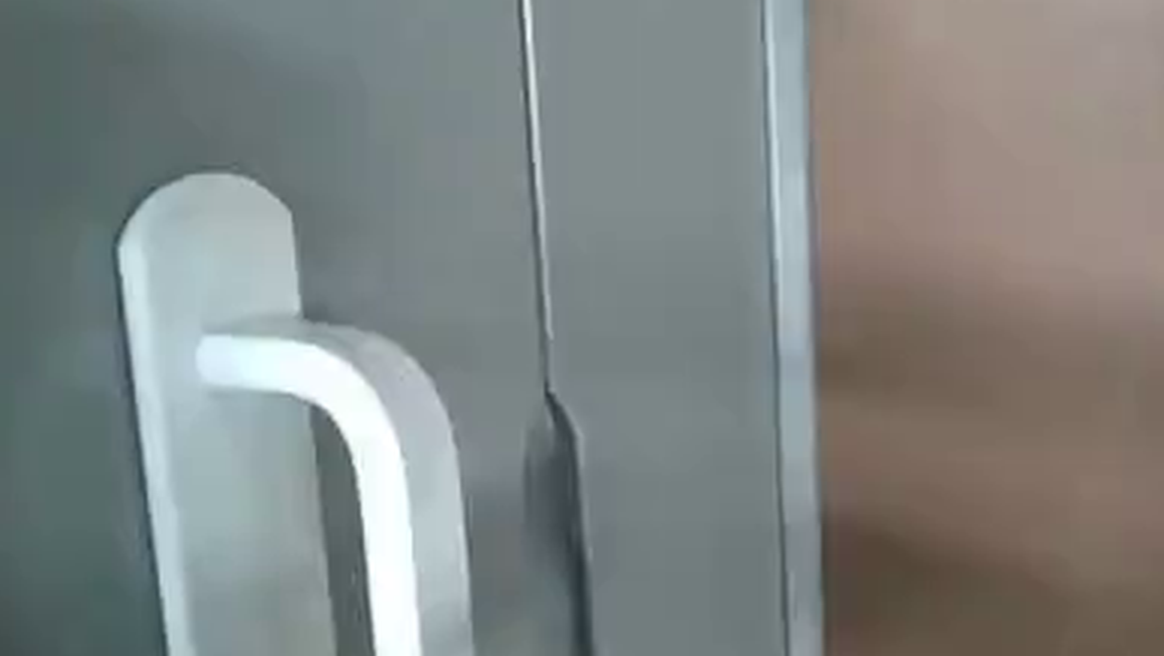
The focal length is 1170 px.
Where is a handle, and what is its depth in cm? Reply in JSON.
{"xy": [209, 254], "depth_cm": 15.2}
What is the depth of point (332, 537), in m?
0.172
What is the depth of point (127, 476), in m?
0.144
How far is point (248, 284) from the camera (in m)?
0.158
